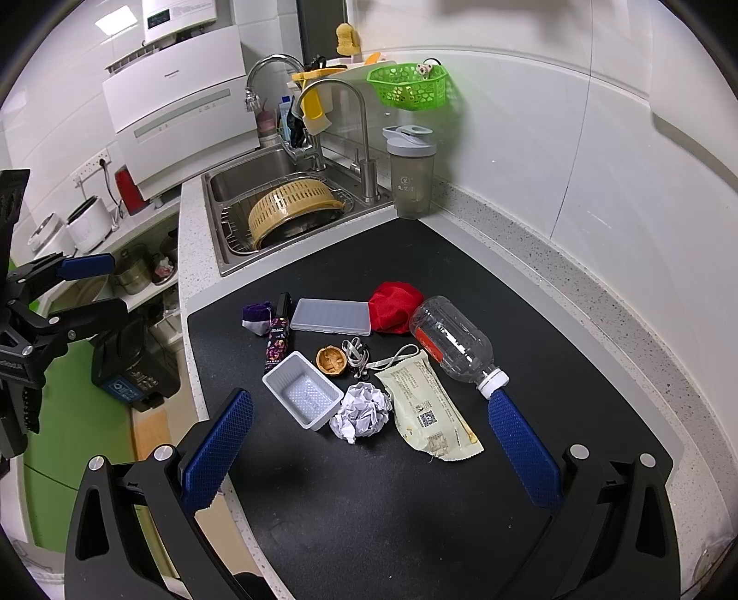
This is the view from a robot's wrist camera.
Depth estimate for the dark bin at (134, 365), please. A rough figure will do.

roughly 0.93 m

Estimate how far from the lens the surface at (364, 318) is. A rough figure will do.

roughly 0.36 m

how far away is the surface at (407, 114) from the dark bin at (134, 365)
A rough figure will do.

roughly 1.40 m

Is it the case that the crumpled paper at (362, 411) is closer to the camera than the surface at (164, 277)?

yes

Which one is less deep in the scene, the surface at (578, 259) or the surface at (524, 531)?

the surface at (524, 531)

